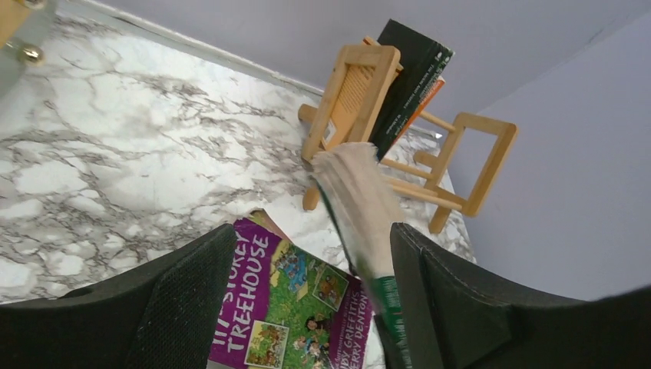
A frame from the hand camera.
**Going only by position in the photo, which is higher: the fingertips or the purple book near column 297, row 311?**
In the photo, the fingertips appear higher than the purple book near column 297, row 311.

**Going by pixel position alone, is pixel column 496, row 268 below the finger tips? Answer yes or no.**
Yes.

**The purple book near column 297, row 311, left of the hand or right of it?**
Left, that's it.

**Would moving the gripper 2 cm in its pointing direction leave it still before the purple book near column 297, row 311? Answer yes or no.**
Yes

